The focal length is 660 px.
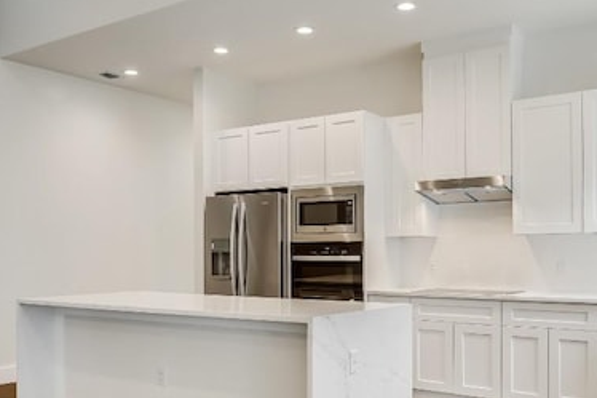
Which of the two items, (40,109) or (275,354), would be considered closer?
(275,354)

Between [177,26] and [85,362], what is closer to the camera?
[85,362]

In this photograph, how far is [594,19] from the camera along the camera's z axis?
15.5 feet

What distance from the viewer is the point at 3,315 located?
18.6 feet

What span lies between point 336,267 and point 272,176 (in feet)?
3.30

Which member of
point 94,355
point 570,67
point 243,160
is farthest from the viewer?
point 243,160

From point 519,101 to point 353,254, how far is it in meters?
1.65

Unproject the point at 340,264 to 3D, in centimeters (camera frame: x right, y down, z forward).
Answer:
(33, 52, 516)

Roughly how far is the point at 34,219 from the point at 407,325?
3.86m

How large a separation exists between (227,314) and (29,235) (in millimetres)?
3463

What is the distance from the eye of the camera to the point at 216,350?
352 cm

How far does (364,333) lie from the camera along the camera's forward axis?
3.22 metres

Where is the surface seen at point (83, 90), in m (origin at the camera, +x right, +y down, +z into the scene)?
(-2.07, -1.04, 6.45)

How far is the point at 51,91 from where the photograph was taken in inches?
244

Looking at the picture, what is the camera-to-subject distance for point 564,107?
4550mm

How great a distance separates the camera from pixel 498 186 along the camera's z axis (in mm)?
4689

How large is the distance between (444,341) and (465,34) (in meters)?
2.25

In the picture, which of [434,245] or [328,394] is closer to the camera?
[328,394]

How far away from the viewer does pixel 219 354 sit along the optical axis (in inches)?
138

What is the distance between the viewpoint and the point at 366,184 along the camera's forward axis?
202 inches

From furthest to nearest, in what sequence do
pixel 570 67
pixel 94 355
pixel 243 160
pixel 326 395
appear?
pixel 243 160 → pixel 570 67 → pixel 94 355 → pixel 326 395

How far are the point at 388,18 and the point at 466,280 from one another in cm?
209

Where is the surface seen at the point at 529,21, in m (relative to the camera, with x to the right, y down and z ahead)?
(1.62, -1.24, 4.72)
